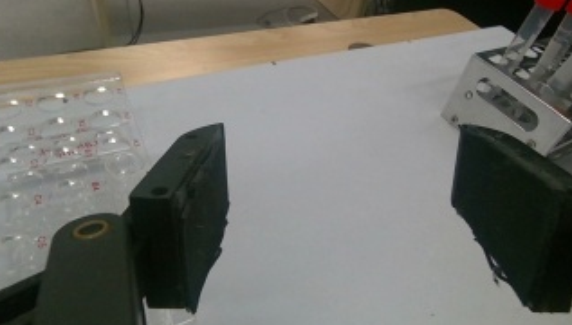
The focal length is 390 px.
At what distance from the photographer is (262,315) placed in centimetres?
23.1

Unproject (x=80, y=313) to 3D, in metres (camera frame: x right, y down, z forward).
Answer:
(-0.026, 0.019, 0.052)

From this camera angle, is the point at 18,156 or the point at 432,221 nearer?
the point at 18,156

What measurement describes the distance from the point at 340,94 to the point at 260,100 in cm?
8.3

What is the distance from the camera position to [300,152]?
12.96 inches

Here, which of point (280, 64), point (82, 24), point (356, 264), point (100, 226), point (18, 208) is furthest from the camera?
point (82, 24)

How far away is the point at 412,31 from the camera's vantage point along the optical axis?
567mm

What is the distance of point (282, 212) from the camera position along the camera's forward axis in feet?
0.933

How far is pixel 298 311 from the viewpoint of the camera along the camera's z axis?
23.6 centimetres

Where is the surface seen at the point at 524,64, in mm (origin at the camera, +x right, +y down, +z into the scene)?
(218, -90, 345)

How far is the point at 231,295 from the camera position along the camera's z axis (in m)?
0.237

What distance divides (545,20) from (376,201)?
21.6cm

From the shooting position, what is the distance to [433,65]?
0.464 meters

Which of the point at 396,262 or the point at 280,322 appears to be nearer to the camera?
the point at 280,322

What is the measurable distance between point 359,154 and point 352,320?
5.75 inches

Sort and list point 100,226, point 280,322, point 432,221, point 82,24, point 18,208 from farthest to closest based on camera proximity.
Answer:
point 82,24, point 432,221, point 280,322, point 18,208, point 100,226

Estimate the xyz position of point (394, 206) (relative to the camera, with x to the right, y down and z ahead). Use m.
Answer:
(0.084, 0.034, 0.303)

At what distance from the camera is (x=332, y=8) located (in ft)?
6.720

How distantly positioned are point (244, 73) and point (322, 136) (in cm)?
11.2

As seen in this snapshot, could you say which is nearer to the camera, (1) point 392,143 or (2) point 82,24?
(1) point 392,143

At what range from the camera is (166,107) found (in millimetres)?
344

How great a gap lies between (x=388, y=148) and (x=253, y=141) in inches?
4.77

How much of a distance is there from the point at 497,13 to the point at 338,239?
3.924 ft
